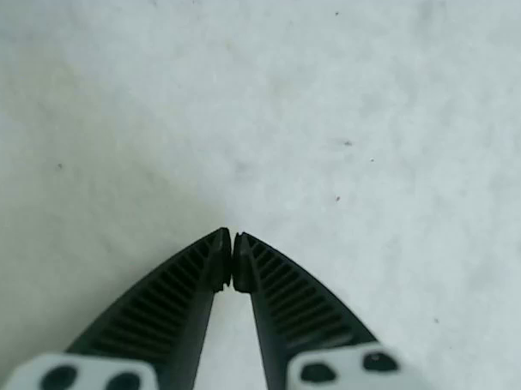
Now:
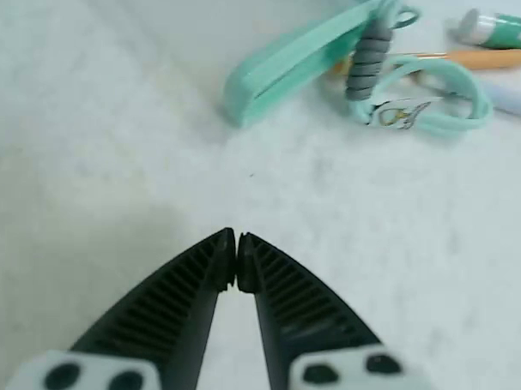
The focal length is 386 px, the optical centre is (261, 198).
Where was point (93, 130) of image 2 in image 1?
out of view
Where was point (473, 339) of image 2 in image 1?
out of view
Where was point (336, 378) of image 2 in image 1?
on the gripper
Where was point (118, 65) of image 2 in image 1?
out of view
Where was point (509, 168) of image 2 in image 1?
out of view
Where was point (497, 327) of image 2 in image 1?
out of view
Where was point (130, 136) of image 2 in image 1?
out of view
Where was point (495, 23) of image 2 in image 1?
out of view
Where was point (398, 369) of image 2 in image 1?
on the gripper
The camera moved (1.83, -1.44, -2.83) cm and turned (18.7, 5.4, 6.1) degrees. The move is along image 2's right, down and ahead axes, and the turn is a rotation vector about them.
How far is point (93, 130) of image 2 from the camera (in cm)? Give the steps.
In image 1: out of view, so can't triangulate
Depth ≈ 20.0 cm
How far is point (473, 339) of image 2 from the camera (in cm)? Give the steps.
In image 1: out of view, so can't triangulate
Depth ≈ 17.4 cm
